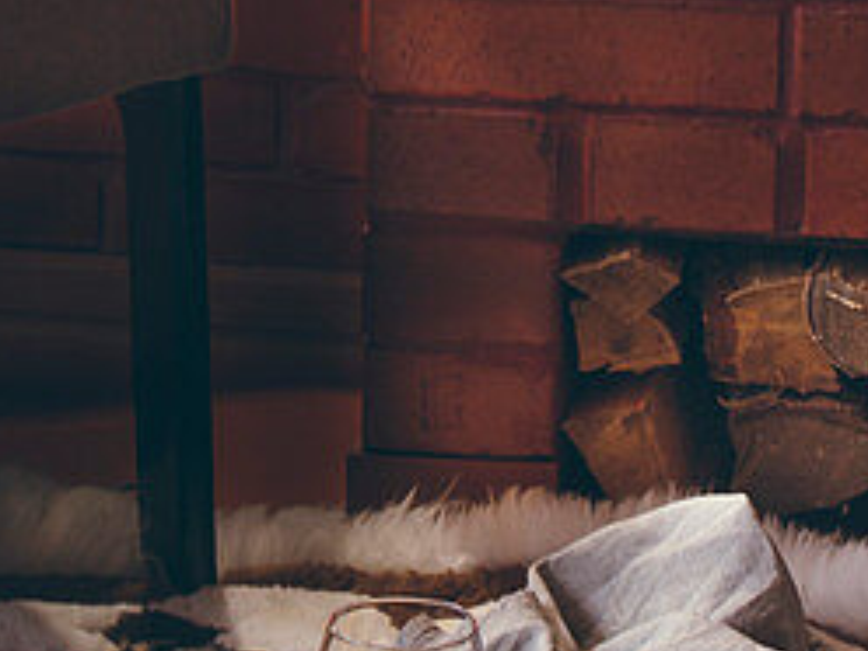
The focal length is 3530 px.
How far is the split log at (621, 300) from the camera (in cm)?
237.3
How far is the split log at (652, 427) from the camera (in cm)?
236.7
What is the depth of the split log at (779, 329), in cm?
235.5
